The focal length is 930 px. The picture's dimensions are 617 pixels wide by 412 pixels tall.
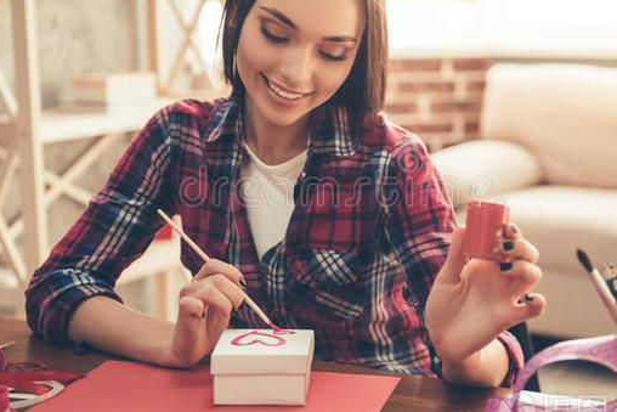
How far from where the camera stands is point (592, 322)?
2.91 metres

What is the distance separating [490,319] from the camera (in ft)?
3.21

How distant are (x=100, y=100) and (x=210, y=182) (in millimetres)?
1203

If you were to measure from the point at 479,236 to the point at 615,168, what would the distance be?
2603 millimetres

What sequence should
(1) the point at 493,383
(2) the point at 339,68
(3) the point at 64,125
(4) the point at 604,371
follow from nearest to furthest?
(1) the point at 493,383 < (2) the point at 339,68 < (3) the point at 64,125 < (4) the point at 604,371

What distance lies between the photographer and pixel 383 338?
131cm

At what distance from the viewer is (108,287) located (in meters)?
1.30

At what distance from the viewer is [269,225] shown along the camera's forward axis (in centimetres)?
135

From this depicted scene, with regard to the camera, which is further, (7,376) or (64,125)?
(64,125)

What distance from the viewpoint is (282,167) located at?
4.43 feet

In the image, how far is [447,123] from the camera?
162 inches

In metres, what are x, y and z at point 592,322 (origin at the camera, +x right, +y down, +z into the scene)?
(0.90, 0.37, 2.91)

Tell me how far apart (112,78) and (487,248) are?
1743 mm

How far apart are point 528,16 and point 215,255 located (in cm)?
322

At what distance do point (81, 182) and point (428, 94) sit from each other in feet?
6.06

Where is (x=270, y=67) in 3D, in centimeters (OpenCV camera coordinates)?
(-5, -18, 121)

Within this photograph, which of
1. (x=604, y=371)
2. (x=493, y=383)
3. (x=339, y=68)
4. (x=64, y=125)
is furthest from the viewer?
(x=604, y=371)

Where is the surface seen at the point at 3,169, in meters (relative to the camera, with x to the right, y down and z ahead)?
(-0.72, -0.09, 2.20)

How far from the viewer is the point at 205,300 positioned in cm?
107

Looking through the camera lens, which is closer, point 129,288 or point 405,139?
point 405,139

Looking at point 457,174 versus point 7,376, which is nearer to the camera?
point 7,376

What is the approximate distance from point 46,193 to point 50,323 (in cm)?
130

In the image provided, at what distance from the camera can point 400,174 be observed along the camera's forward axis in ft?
4.18
